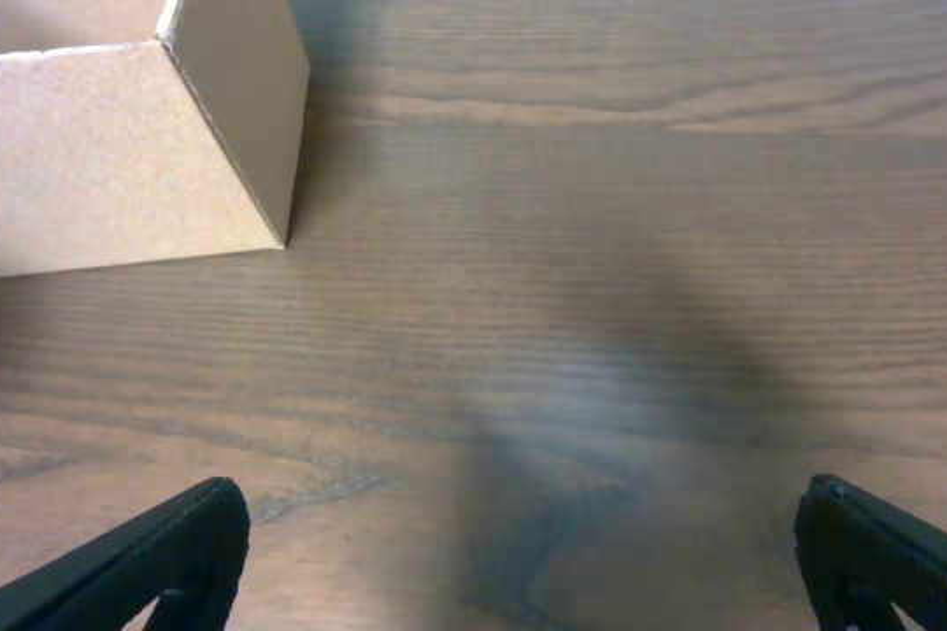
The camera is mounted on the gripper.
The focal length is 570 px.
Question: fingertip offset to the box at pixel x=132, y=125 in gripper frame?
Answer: That's 13 centimetres left, 5 centimetres up and 12 centimetres forward.

